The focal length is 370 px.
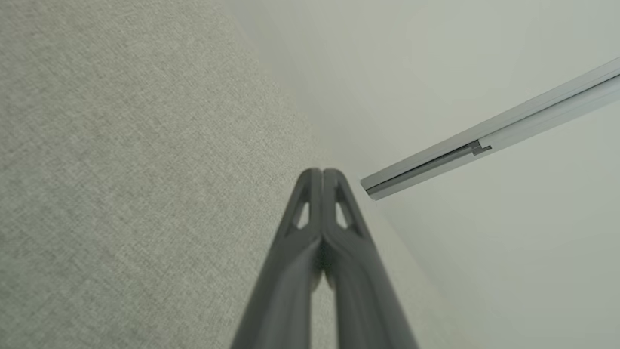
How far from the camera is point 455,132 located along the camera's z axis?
694mm

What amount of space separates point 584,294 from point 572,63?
551 millimetres

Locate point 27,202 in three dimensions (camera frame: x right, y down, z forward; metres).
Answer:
(-0.116, 0.011, 0.157)

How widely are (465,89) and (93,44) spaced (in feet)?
1.969

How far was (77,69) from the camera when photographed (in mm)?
200

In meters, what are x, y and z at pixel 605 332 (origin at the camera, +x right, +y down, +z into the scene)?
(0.717, 0.386, 0.857)

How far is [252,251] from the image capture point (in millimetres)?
244

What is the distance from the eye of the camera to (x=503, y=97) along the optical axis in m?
0.639

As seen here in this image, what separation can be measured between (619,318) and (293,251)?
3.583 ft

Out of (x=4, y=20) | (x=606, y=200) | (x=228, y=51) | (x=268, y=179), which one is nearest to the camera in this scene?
(x=4, y=20)

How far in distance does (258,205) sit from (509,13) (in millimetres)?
549

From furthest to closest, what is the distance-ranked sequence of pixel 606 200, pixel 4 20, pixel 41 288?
pixel 606 200 → pixel 4 20 → pixel 41 288

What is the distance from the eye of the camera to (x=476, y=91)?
2.116ft

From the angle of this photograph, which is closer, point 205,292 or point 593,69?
point 205,292

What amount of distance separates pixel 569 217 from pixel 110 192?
2.733ft

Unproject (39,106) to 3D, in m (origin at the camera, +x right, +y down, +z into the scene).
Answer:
(-0.127, -0.032, 0.177)

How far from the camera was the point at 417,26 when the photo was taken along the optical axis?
0.613 meters

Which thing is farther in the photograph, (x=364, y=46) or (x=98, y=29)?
(x=364, y=46)

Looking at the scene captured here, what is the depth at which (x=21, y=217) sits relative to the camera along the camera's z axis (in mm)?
154

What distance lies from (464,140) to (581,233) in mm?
330

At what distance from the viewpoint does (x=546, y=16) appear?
55.7 cm

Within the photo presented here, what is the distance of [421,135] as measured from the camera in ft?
2.345
